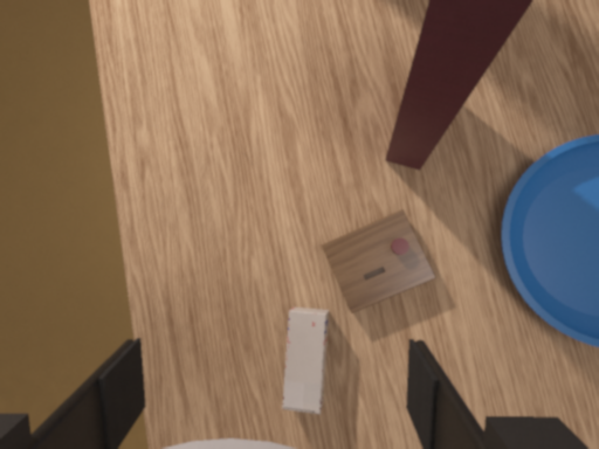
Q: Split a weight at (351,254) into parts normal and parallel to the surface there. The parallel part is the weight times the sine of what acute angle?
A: 0 deg
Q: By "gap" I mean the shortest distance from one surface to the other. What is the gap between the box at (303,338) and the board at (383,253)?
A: 1.5 cm
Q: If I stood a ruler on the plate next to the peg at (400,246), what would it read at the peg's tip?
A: 0.7 cm
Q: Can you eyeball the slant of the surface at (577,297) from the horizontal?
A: 0 deg
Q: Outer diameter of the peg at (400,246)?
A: 1.2 cm
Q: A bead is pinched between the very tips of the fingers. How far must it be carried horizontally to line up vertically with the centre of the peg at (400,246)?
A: 7.4 cm
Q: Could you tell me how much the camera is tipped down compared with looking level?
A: 80 deg
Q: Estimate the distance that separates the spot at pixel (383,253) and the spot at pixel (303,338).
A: 8.1 cm
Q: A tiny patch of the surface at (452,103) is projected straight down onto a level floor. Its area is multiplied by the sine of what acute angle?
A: 0 deg
